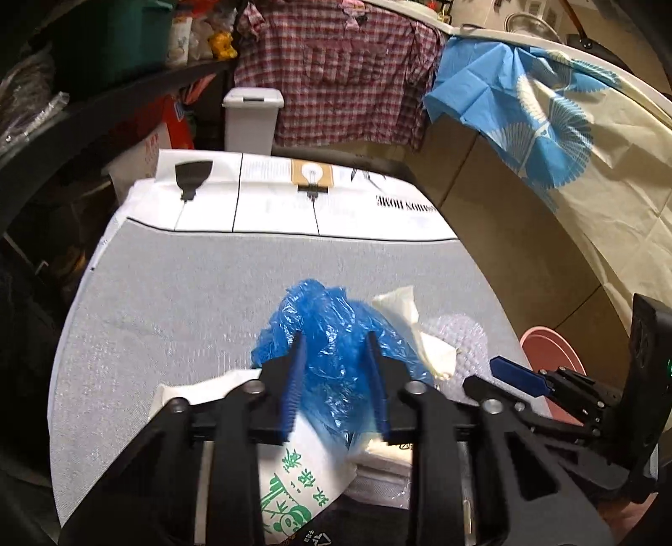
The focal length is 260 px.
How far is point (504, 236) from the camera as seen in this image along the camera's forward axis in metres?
0.600

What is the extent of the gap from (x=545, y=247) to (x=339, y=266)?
539 millimetres

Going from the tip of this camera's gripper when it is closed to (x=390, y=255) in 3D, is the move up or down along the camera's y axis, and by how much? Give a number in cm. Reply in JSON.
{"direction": "up", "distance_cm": 5.5}

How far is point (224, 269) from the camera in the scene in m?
0.221

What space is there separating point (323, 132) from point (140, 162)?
77.7 cm

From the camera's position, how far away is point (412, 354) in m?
0.131

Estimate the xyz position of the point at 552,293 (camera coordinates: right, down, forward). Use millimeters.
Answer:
(503, 47, 446)

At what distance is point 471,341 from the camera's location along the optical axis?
179mm

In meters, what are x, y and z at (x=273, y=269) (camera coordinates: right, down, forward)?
(-0.059, -0.004, 0.237)

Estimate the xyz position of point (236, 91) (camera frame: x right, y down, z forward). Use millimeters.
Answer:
(-335, -609, 661)

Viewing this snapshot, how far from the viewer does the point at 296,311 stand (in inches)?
5.04

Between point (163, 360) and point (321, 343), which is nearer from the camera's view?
point (321, 343)

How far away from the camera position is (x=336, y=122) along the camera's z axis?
2.993ft

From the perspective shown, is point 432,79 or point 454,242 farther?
point 432,79

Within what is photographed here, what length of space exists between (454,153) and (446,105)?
20.2 cm

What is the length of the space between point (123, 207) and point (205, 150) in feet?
2.231

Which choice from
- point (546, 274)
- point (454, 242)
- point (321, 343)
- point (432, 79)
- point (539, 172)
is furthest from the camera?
point (432, 79)

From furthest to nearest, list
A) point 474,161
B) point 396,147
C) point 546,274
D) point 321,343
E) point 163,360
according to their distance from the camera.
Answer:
point 396,147 → point 474,161 → point 546,274 → point 163,360 → point 321,343

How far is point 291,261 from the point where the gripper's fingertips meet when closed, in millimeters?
134

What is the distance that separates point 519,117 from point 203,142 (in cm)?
101.5

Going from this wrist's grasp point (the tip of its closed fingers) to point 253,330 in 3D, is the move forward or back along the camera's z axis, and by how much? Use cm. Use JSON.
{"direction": "forward", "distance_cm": 6.0}

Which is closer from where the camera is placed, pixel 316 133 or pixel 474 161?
pixel 474 161

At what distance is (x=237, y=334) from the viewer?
0.184m

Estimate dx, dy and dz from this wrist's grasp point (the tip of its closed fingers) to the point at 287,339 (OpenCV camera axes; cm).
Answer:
(-2.4, -0.2, -0.8)

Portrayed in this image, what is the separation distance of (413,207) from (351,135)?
765 mm

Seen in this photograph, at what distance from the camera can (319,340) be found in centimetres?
11.6

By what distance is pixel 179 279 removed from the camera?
19.9cm
